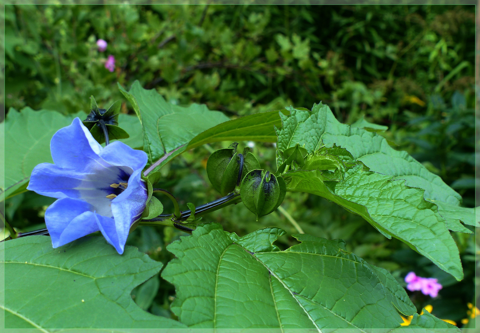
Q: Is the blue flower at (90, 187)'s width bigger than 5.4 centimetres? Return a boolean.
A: False
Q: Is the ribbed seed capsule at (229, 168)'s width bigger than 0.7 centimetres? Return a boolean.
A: True
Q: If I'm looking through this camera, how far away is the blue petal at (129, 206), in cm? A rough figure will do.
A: 13
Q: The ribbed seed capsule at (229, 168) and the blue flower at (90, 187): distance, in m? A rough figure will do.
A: 0.05
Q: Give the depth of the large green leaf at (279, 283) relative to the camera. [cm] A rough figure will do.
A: 13
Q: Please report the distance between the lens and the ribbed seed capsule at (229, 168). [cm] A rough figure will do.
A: 15
